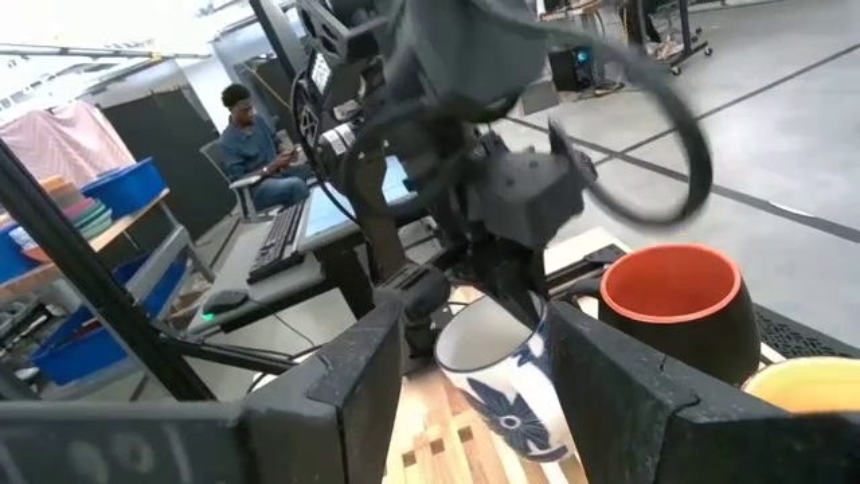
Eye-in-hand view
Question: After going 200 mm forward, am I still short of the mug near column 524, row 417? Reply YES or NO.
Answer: NO

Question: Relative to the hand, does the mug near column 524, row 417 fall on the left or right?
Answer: Right

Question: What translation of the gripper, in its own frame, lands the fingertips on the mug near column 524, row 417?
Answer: Right by 49 mm / down by 146 mm / forward by 127 mm

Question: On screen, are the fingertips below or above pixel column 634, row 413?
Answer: Above

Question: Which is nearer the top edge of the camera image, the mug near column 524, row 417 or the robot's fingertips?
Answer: The robot's fingertips

